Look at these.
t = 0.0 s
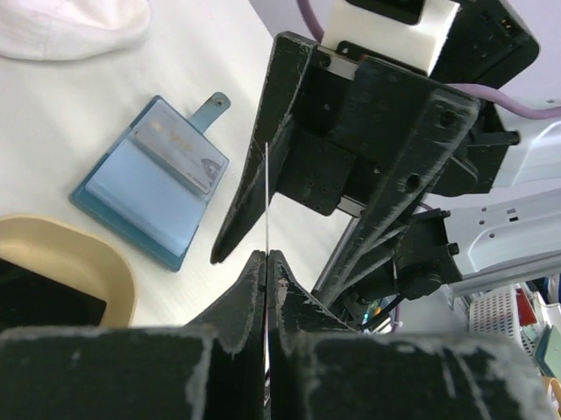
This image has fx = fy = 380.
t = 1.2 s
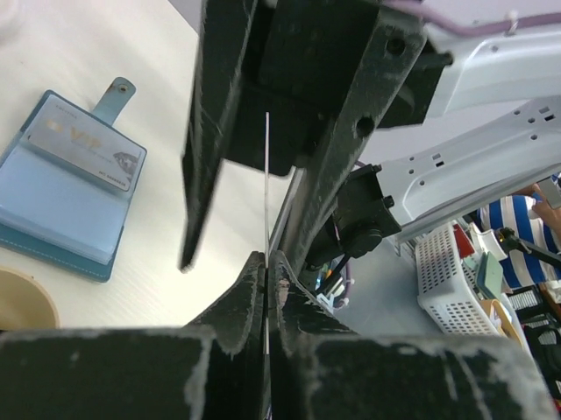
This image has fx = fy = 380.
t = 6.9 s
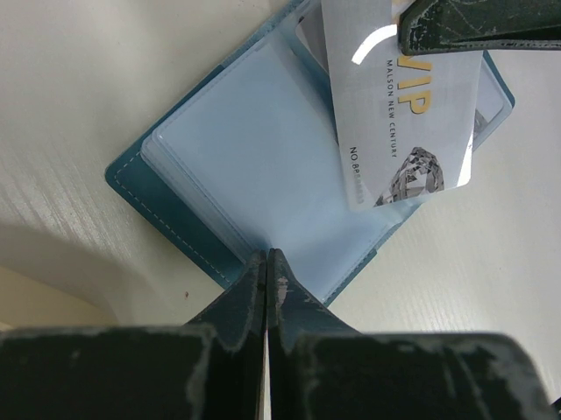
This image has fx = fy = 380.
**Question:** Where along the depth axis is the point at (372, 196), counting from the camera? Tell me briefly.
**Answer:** Depth: 0.158 m.

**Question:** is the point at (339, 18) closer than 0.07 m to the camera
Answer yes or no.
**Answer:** no

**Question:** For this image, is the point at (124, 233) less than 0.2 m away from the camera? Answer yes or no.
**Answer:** yes

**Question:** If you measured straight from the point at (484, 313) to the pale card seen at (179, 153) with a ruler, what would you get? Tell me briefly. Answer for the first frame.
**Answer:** Straight line: 0.699 m.

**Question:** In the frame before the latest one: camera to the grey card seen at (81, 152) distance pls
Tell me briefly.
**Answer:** It's 0.319 m away.

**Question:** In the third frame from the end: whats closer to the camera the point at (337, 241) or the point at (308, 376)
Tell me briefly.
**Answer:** The point at (308, 376) is the nearer one.

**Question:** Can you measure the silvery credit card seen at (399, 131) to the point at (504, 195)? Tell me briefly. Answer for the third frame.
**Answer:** Close to 0.086 m.

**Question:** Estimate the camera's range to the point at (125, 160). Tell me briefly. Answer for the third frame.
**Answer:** That's 0.129 m.

